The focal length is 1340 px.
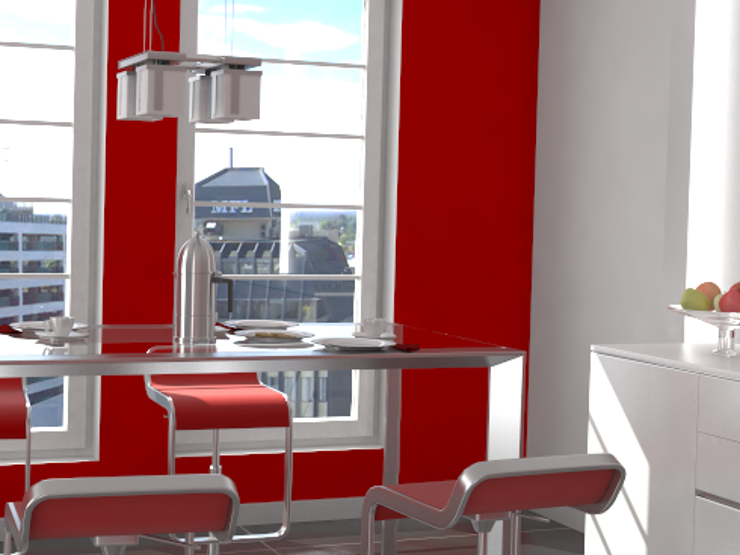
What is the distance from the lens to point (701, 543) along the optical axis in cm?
435

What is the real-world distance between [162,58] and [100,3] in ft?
7.45

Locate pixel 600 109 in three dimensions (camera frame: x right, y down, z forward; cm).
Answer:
(96, -71, 568)

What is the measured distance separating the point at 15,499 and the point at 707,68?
3223 millimetres

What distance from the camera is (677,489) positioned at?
14.6 ft

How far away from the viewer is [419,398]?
5960mm

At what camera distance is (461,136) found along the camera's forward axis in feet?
19.6

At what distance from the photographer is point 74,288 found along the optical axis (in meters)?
5.39

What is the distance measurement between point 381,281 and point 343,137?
66 centimetres

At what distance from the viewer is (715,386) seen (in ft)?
14.1

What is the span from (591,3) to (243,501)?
2569 millimetres

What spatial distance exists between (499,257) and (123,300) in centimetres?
174

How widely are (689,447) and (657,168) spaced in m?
1.34

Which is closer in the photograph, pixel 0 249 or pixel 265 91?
pixel 0 249

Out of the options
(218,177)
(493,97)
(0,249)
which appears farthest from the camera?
(493,97)

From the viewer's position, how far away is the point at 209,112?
3.53 m

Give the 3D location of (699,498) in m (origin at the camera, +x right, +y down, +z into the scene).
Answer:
(1.04, 0.70, 4.36)

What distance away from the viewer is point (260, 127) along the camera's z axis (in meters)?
5.70

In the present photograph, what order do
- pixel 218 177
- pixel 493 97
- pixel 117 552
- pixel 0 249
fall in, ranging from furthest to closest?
pixel 493 97 → pixel 218 177 → pixel 0 249 → pixel 117 552

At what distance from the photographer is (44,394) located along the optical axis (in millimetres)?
5385

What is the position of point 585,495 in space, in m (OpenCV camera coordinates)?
(0.45, 0.46, 2.90)

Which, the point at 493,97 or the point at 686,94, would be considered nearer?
the point at 686,94

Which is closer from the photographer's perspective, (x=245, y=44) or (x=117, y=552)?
(x=117, y=552)
